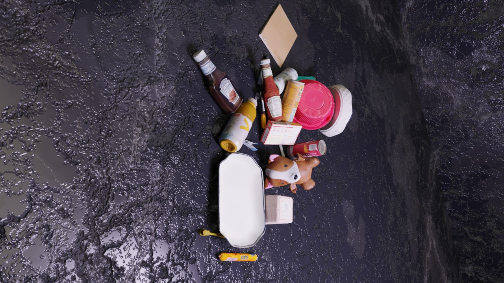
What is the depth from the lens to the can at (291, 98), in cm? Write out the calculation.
Opposite edges: (297, 81), (284, 121)
True size parallel to the image plane ~ 14.7 cm
Size in the image = sqrt((297 - 284)**2 + (121 - 81)**2) = 42 px
Focal length ~ 360 px
Distance = focal length * true size / size in the image = 360 * 14.7 / 42 = 126.0 cm
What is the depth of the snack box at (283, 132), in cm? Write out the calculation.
Opposite edges: (263, 132), (298, 134)
True size parallel to the image plane ~ 11.9 cm
Size in the image = sqrt((298 - 263)**2 + (134 - 132)**2) = 35 px
Distance = focal length * true size / size in the image = 360 * 11.9 / 35 = 122.4 cm
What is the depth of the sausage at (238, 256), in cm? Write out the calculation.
Opposite edges: (218, 256), (257, 257)
True size parallel to the image plane ~ 11.2 cm
Size in the image = sqrt((257 - 218)**2 + (257 - 256)**2) = 39 px
Distance = focal length * true size / size in the image = 360 * 11.2 / 39 = 103.4 cm
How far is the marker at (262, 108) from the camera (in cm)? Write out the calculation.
Opposite edges: (261, 91), (264, 128)
True size parallel to the image plane ~ 12.2 cm
Size in the image = sqrt((264 - 261)**2 + (128 - 91)**2) = 37 px
Distance = focal length * true size / size in the image = 360 * 12.2 / 37 = 118.7 cm
